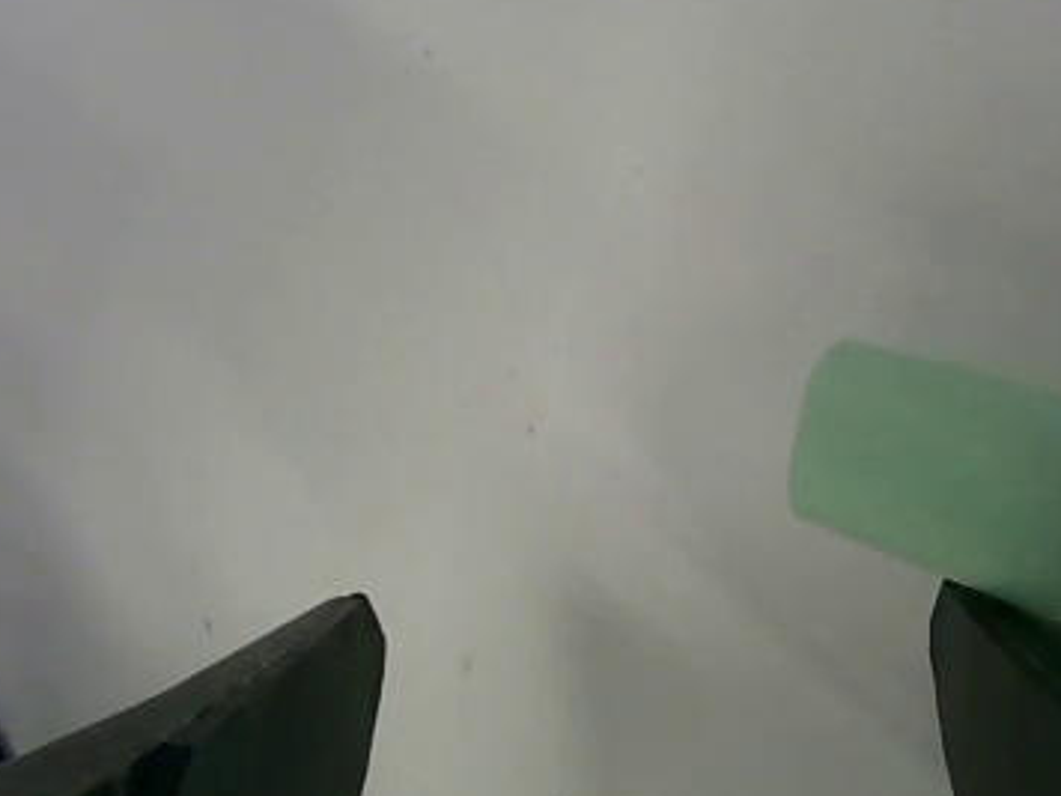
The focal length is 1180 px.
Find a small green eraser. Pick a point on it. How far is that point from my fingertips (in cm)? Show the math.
Where the fingertips would meet: pixel (656, 618), depth ~ 14.9 cm
Small green eraser: pixel (1011, 487), depth ~ 13.7 cm
Forward = object depth - fingertip depth = 13.7 - 14.9 = -1.2 cm
Right of the fingertips ~ 4.2 cm
Down from the fingertips ~ -1.7 cm
Straight-line distance = sqrt(forward**2 + right**2 + down**2) = sqrt((-1.2)**2 + 4.2**2 + (-1.7)**2) = 4.7 cm
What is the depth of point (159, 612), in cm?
30.4
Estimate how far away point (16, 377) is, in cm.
35.6
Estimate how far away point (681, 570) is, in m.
0.180
